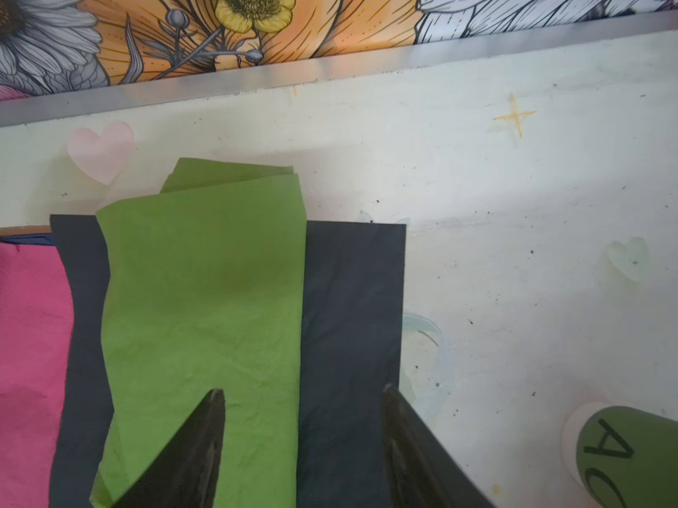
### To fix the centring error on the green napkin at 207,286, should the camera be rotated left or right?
left

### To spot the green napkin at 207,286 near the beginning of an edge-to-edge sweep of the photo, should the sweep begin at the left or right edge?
left

